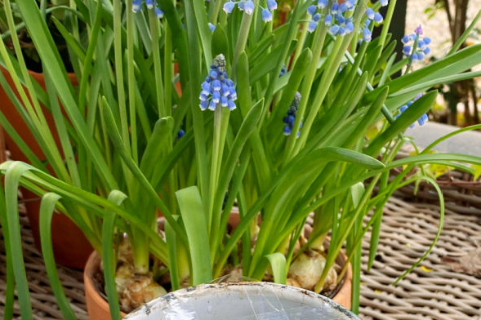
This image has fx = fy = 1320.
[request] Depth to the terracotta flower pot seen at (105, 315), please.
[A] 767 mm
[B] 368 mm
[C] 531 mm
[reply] [A] 767 mm
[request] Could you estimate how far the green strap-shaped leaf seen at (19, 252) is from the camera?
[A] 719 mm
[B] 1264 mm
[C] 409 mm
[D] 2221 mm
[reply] [A] 719 mm
